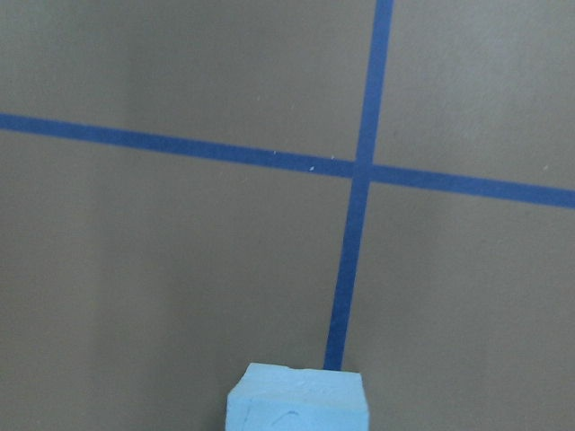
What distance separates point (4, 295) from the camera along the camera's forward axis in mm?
248

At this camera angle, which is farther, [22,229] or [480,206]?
[22,229]

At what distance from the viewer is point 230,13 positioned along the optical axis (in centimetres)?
25.1

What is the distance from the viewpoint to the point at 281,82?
245 millimetres

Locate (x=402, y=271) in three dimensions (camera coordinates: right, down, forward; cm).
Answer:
(6.4, 3.2, 23.0)

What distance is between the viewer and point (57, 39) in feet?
0.850

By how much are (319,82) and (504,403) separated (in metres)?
0.204

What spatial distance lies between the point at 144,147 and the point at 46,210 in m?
0.071

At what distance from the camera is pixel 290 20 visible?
0.247 meters

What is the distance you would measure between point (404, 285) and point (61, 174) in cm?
21.3

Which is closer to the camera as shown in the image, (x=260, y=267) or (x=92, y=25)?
(x=260, y=267)

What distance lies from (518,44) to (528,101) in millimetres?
33

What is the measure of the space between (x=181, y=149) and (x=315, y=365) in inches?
5.76

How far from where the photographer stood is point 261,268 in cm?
23.7

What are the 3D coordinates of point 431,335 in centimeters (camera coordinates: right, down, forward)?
(7.8, 6.6, 22.6)

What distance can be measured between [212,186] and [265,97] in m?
0.061

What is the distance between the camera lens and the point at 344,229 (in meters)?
0.235

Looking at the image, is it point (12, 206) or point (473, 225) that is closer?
point (473, 225)

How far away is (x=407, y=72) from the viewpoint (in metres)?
0.239

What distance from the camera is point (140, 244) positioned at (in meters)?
0.244

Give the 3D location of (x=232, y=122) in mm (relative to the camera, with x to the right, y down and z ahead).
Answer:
(-33, -54, 245)
